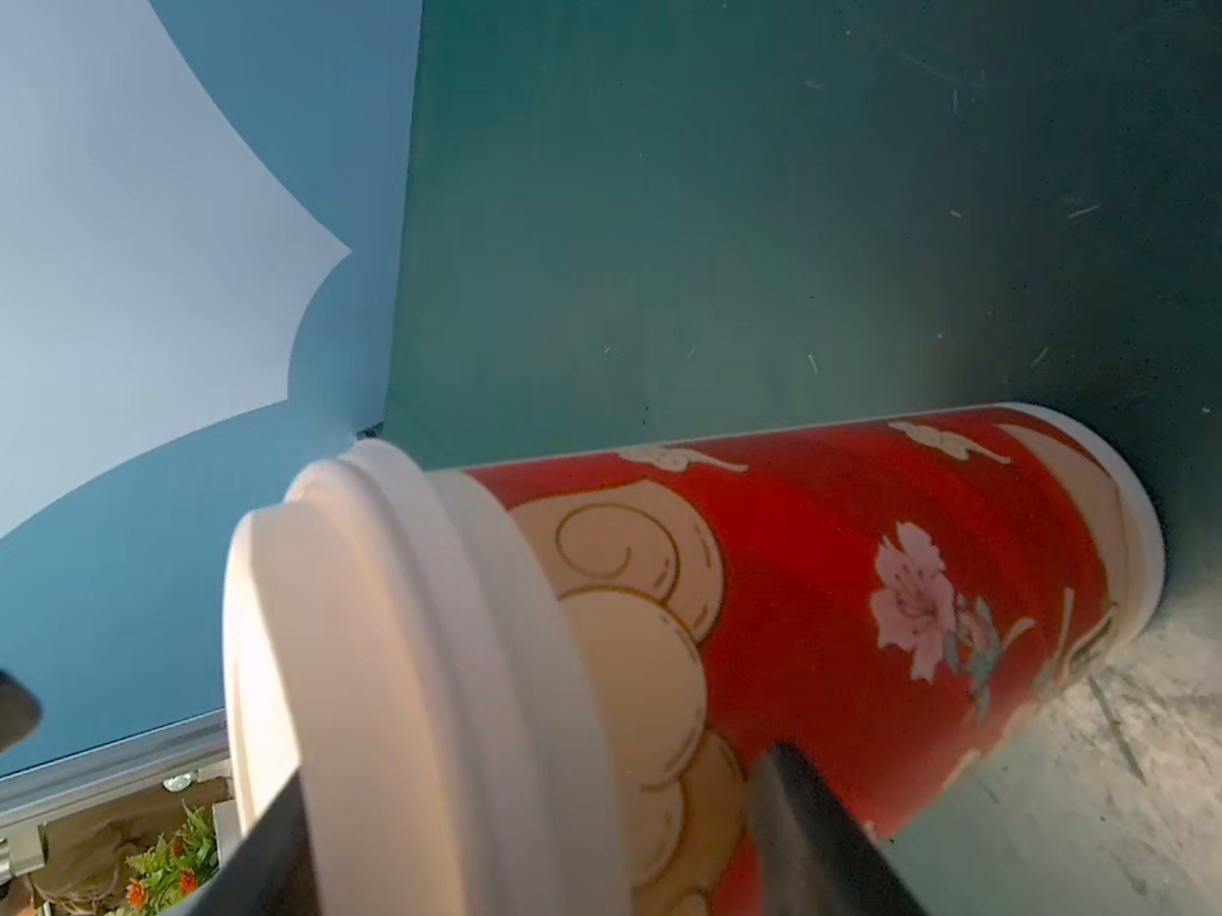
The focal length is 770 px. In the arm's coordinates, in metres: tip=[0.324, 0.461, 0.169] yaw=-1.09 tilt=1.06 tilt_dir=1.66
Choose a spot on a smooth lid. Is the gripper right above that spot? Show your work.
Smooth lid: pixel (421, 731)
Going straight down, the gripper lands at: (1117, 580)
Gap right in the image ≈ 0.008 m (measured in the arm's xy plane; from this camera angle, the point appears left of the landing spot)
Gap up in the image ≈ 0.020 m (measured in the arm's xy plane; from this camera angle, the point appears below the landing spot)
Image right, in the arm's axes = (cos(yaw), sin(yaw)) = (cos(-1.09), sin(-1.09)) = (0.462, -0.887)
Image up, in the arm's axes = (-sin(yaw), cos(yaw)) = (0.887, 0.462)
Move = gap right * image right + gap up * image up = 0.008 * (0.462, -0.887) + 0.020 * (0.887, 0.462) = (0.021, 0.002) m
Target = tip + move = (0.324, 0.461) + (0.021, 0.002) = (0.345, 0.463) m
Distance to move = sqrt(0.021^2 + 0.002^2) = 0.021 m
Lined up (within 0.02 m)? 0.021 >= 0.02, so no
